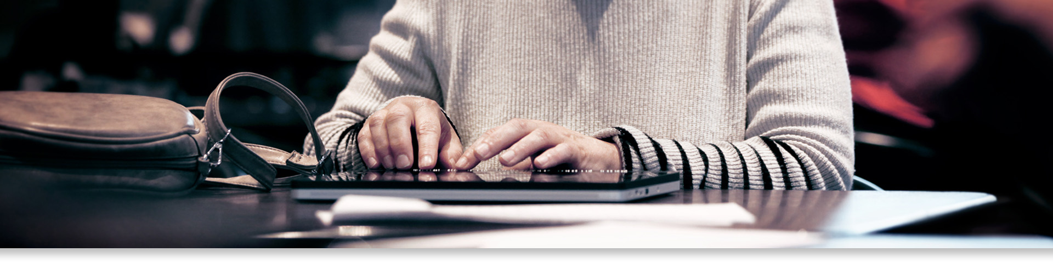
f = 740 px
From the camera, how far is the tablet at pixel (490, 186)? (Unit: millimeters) 541 mm
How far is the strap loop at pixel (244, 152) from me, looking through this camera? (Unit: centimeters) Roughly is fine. 64 cm
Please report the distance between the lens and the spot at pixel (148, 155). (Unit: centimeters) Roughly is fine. 57 cm
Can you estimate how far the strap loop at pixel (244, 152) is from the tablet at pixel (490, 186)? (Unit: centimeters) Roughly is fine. 24 cm
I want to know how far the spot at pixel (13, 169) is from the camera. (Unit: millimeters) 536 mm
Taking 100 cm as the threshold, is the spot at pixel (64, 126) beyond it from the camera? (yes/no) No
